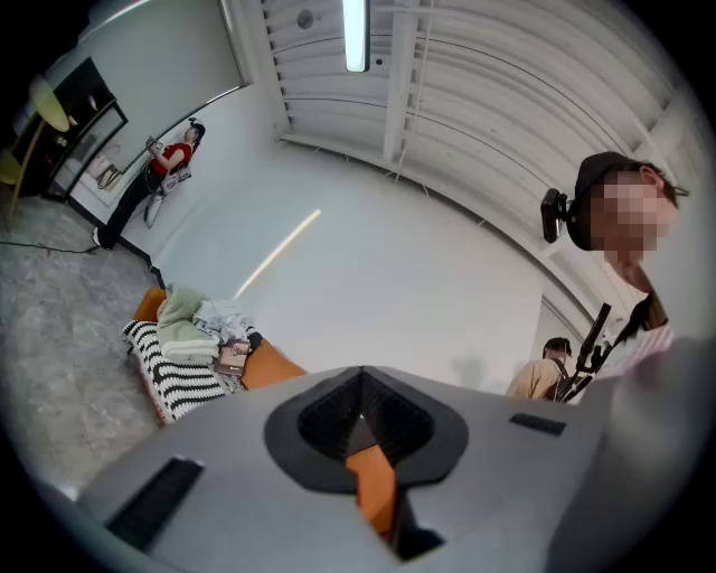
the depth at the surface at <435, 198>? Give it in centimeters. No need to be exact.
About 157 cm from the camera.
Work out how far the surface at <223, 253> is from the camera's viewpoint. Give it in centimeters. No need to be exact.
About 131 cm from the camera.
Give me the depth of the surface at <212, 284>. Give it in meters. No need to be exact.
The surface at <212, 284> sits about 1.20 m away.
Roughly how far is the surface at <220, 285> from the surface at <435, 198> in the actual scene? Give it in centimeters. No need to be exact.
It comes to 221 cm.
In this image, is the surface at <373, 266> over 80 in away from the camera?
No
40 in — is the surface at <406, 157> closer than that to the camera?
No
